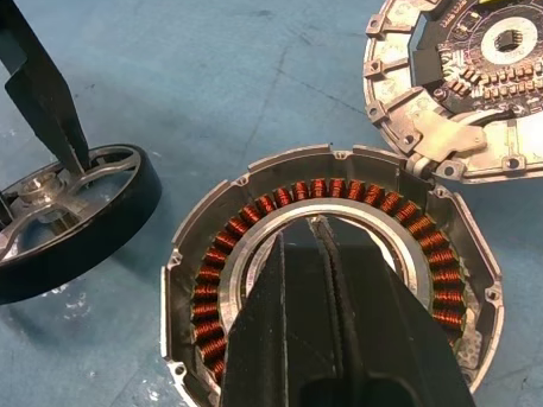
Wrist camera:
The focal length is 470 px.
Input: How much distance lies between the point at (92, 339) and the point at (56, 81), point to point? Give it in cm. Reply in plain English.
Output: 9.9 cm
Input: I'm trying to figure out if the point at (56, 81) or the point at (408, 164) is closer to the camera. Which? Reply in plain English.
Output: The point at (408, 164) sits closer.
Input: How far apart, point to point, are the point at (408, 164) and the point at (496, 176)? Give it in cm. Reply in plain English.
Output: 2.5 cm or so.
